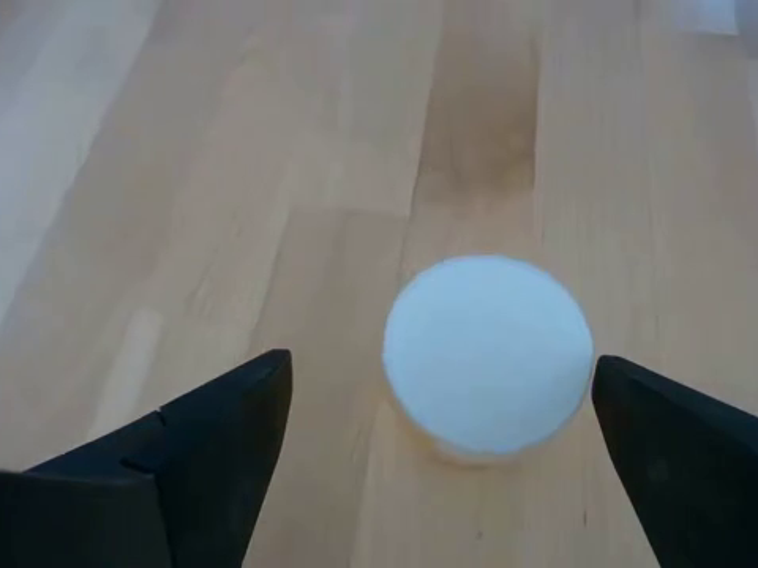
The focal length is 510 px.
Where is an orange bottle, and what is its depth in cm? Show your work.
Location: (488, 357)
Opposite edges: (435, 265), (541, 442)
Size in the image = √((541 - 435)² + (442 - 265)²) = 206 px
Real size ≈ 4.5 cm
Distance = focal length × real size / size in the image = 510 × 4.5 / 206 = 11.1 cm
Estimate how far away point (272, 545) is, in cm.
15.3
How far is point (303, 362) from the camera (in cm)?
17.7
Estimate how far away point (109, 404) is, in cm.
17.2
